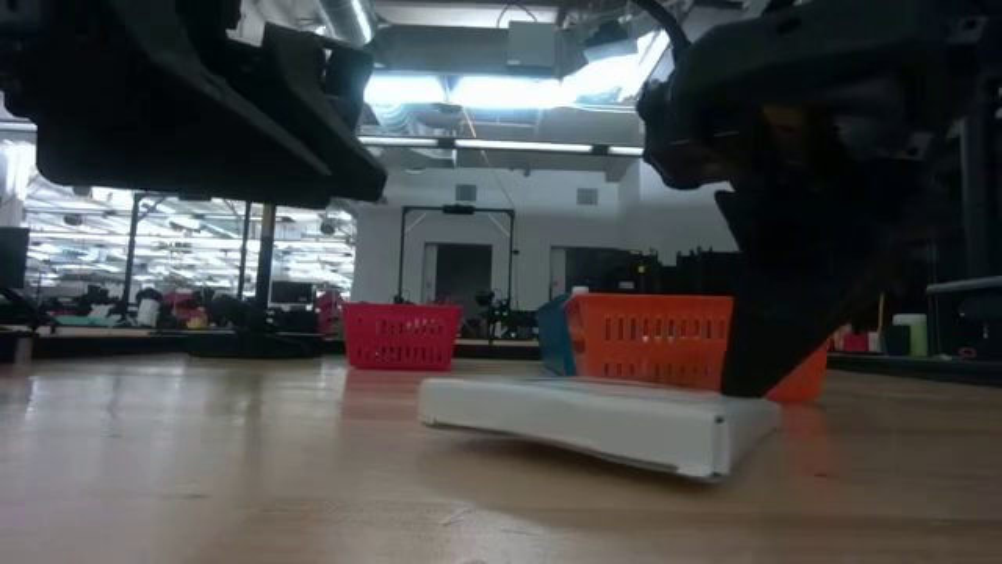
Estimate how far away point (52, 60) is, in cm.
13.1
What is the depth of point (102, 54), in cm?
13.9
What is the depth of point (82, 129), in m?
0.144
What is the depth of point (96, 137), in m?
0.148
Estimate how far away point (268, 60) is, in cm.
18.4
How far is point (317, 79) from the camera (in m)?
0.210
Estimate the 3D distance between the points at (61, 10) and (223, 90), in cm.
3.8
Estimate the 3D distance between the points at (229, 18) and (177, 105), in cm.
7.2
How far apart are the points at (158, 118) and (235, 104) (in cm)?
2.6
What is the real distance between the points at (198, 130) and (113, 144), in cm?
2.7
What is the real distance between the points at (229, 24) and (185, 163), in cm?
8.3
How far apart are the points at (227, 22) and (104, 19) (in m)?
0.070
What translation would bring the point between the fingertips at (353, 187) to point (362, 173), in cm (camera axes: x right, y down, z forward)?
0.0, -0.7, 1.0
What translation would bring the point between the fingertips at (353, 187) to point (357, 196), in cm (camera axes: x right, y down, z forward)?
-0.2, 0.1, 1.3
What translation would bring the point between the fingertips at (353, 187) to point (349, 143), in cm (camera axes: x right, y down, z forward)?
-0.5, -1.7, 1.3
